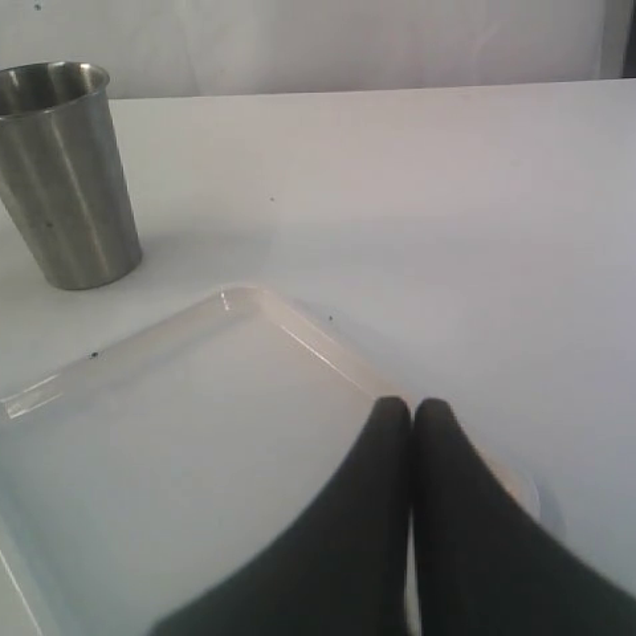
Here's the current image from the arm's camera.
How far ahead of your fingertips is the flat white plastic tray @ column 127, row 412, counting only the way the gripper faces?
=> 7.8 inches.
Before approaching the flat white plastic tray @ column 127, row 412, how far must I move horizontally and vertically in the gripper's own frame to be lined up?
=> 5.6 inches left, 4.2 inches down.
